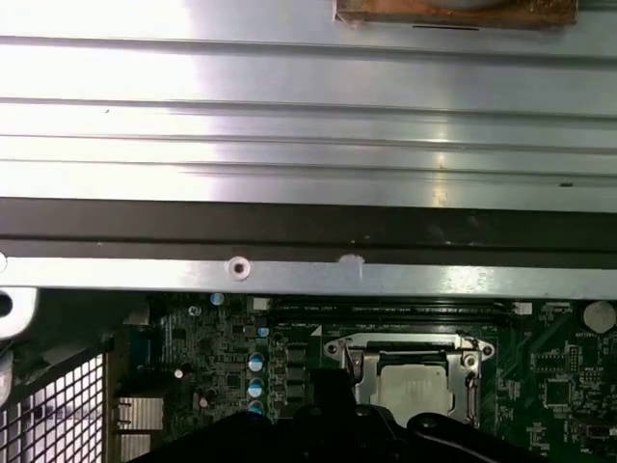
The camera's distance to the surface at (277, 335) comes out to 227 mm.
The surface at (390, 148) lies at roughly 259 mm from the camera.
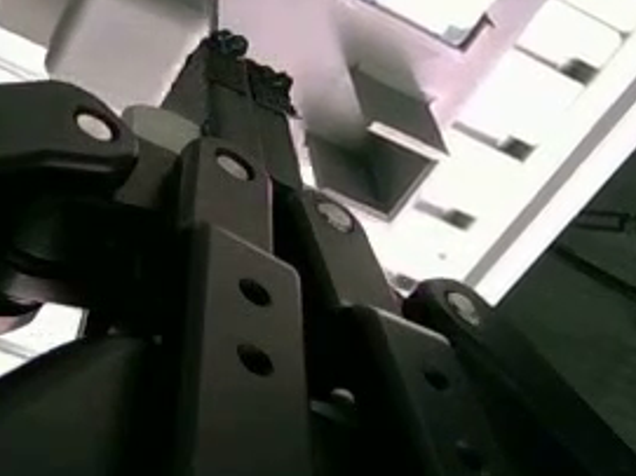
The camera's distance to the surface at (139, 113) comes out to 132 mm.
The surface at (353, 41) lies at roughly 354 mm from the camera.
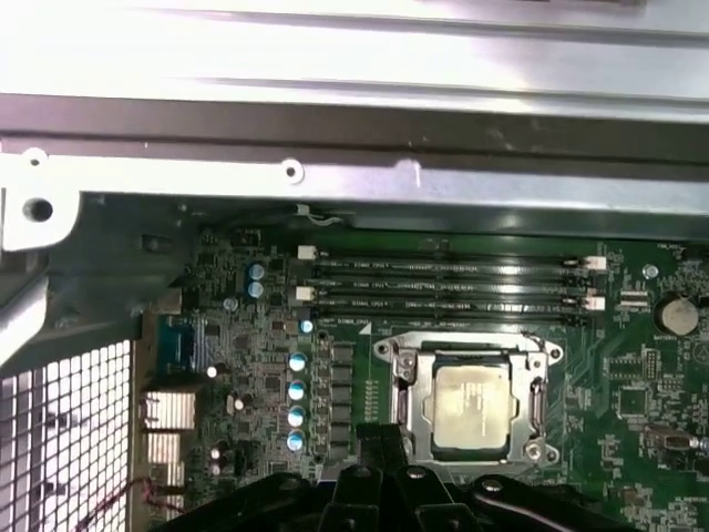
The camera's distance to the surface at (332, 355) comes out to 229 mm.
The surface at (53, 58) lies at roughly 253 mm from the camera.
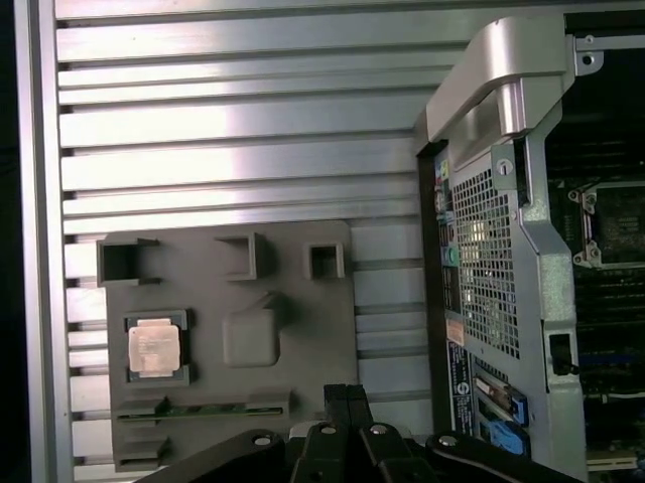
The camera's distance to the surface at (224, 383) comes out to 351 mm.
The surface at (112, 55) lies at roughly 366 mm from the camera.
